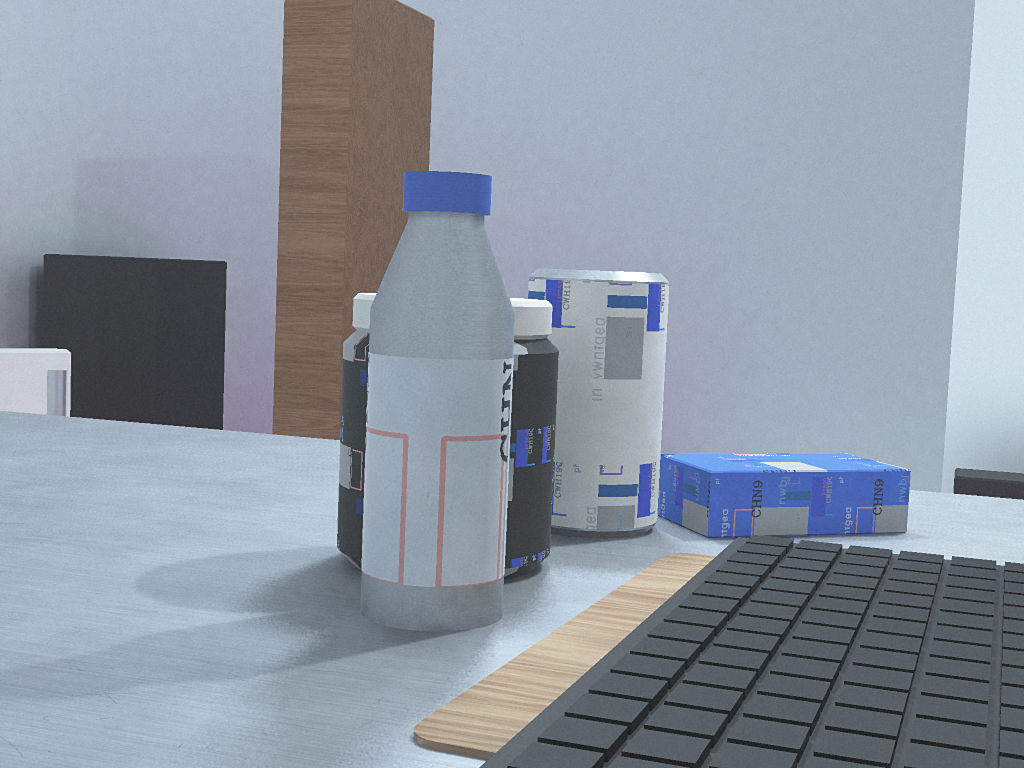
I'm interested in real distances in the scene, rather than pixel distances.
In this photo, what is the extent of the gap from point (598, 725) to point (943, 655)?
12.3 centimetres

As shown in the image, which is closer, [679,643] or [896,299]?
[679,643]

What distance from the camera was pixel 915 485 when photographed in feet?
19.016

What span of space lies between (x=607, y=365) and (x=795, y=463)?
0.122 metres

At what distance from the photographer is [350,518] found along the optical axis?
0.529 meters

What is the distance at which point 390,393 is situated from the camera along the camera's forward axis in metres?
0.447

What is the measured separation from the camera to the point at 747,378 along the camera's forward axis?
5.174 meters

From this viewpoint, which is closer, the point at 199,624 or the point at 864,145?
the point at 199,624

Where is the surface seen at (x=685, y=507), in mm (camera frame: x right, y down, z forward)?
(84, 60, 651)

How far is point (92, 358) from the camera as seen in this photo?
3.452 metres

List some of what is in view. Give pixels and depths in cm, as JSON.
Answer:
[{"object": "box", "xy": [782, 494], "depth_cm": 63.9}]

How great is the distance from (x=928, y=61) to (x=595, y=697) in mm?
5713

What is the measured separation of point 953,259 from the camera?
5800 mm

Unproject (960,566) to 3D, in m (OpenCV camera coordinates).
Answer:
(0.166, 0.068, 0.499)

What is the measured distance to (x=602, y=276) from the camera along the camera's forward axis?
1.986 feet

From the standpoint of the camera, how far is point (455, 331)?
1.444ft

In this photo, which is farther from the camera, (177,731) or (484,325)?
(484,325)

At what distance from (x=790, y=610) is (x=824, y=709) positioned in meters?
0.088
